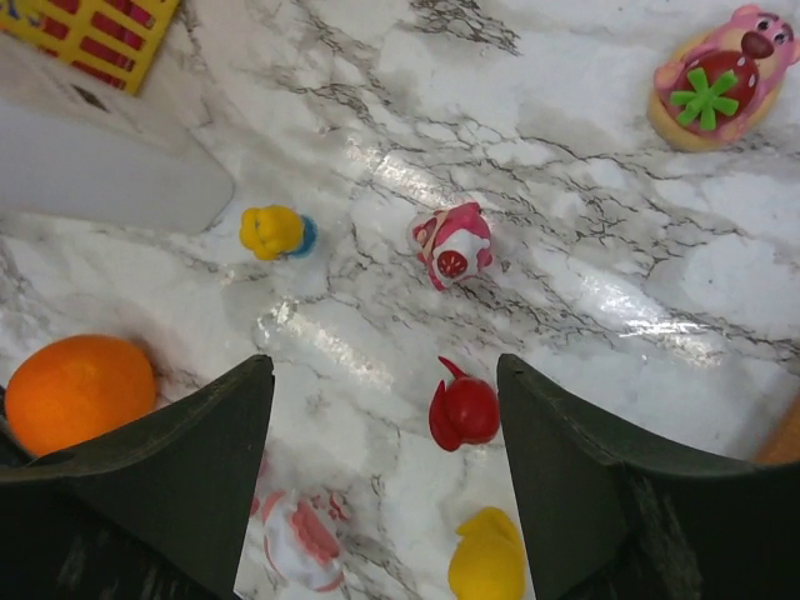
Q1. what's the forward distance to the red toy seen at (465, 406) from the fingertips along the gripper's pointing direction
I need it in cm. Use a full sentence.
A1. Projected onto the approach axis, the distance from the fingertips to the red toy seen at (465, 406) comes to 3.3 centimeters.

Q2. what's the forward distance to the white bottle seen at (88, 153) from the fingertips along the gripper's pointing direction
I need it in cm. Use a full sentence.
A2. Projected onto the approach axis, the distance from the fingertips to the white bottle seen at (88, 153) comes to 9.8 centimeters.

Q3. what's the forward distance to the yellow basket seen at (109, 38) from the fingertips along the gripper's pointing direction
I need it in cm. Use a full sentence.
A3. Projected onto the approach axis, the distance from the fingertips to the yellow basket seen at (109, 38) comes to 21.4 centimeters.

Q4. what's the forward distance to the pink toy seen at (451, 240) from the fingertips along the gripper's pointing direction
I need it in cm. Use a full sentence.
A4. Projected onto the approach axis, the distance from the fingertips to the pink toy seen at (451, 240) comes to 8.5 centimeters.

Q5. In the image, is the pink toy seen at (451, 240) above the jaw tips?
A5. Yes.

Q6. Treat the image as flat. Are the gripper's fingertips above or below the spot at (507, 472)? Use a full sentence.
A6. In the image, the gripper's fingertips are above the spot at (507, 472).

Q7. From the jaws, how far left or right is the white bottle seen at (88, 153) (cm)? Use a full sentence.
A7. The lateral shift required before the jaws line up with the white bottle seen at (88, 153) is 12.5 centimeters to the left.

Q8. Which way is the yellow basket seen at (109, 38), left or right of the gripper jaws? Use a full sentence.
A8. The yellow basket seen at (109, 38) lies to the gripper's left.

